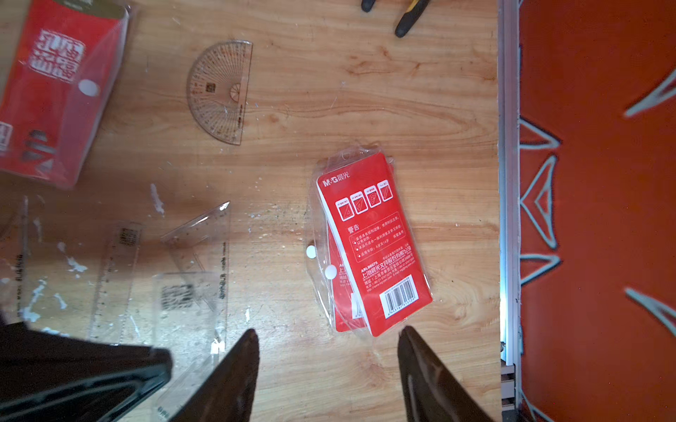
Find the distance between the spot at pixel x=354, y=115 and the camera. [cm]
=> Around 25.7 cm.
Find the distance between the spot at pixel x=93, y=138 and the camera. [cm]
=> Around 22.1 cm.
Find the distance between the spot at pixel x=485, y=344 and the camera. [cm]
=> Around 28.0 cm.
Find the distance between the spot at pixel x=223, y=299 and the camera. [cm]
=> Around 23.8 cm.
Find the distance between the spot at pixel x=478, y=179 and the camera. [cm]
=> Around 27.8 cm.
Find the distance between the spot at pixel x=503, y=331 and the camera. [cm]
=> Around 32.4 cm.
